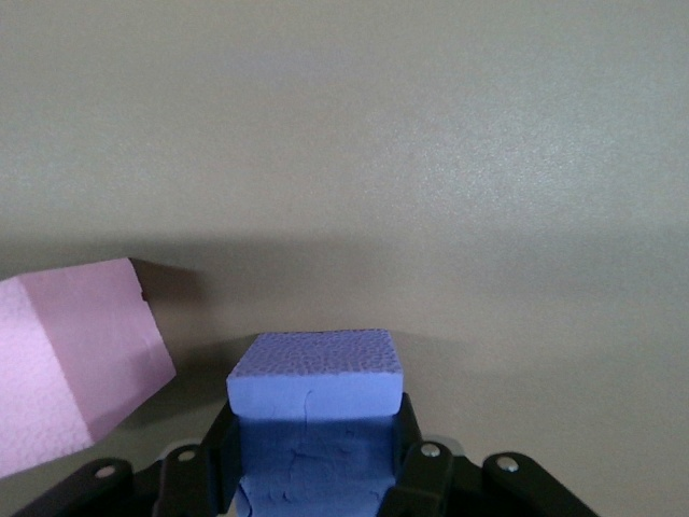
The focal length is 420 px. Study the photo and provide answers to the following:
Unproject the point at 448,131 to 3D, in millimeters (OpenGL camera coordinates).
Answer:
(45, 57, -185)

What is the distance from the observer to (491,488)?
0.10m

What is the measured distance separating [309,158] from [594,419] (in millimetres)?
183

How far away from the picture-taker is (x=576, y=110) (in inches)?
7.23

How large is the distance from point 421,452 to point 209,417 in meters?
0.12

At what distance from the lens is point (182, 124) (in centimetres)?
18.6

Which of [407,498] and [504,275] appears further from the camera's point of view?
[504,275]

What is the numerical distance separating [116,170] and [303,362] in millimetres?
125

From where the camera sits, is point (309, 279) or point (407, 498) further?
point (309, 279)

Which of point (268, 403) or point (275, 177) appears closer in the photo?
point (268, 403)

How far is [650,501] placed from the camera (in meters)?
0.20

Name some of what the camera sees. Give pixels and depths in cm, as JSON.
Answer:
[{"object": "small matte purple foam cube", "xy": [315, 380], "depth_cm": 13.4}]

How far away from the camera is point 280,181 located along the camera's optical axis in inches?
7.42

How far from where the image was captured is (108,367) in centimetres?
15.5

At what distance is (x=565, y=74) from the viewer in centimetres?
18.2

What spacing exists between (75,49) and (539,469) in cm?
23.8

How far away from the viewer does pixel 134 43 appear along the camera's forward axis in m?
0.18

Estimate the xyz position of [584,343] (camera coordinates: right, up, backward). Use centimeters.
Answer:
(11.1, -3.9, -19.4)
